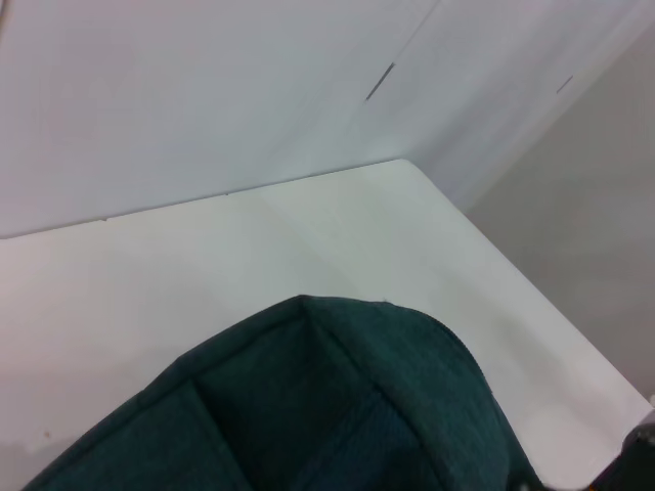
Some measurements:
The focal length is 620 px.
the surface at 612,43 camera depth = 1187 mm
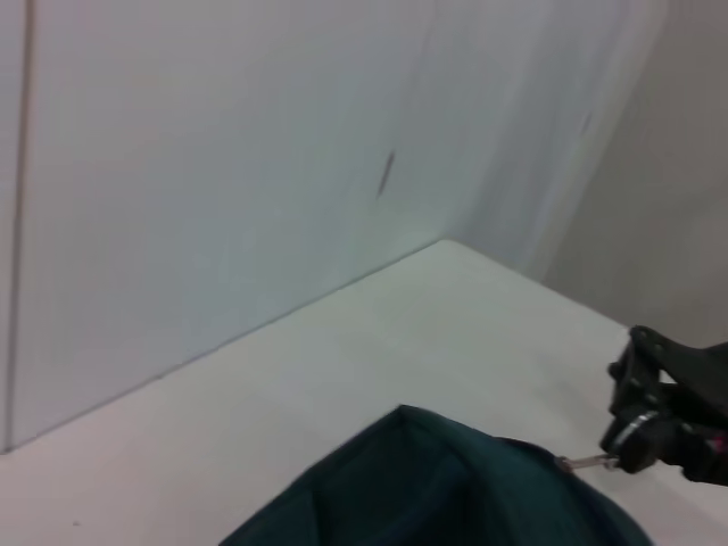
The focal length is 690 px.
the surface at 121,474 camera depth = 429 mm
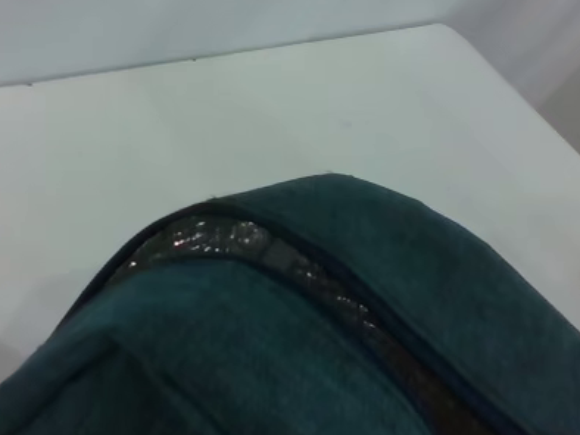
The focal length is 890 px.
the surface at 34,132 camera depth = 429 mm
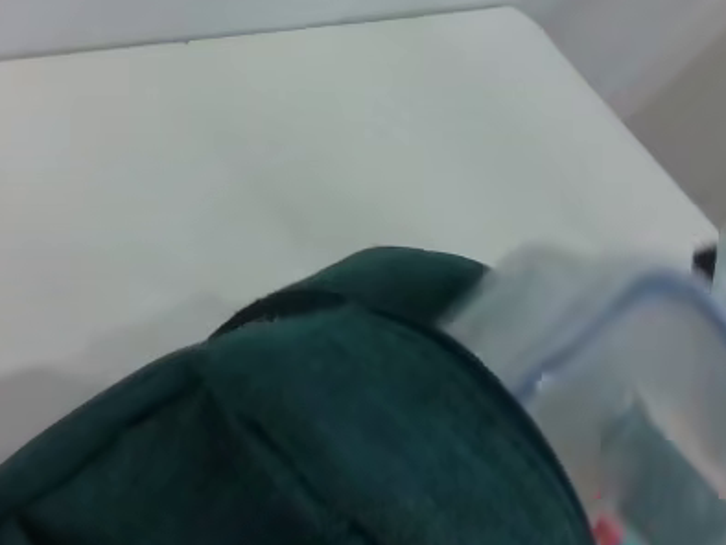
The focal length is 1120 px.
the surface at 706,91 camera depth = 1581 mm
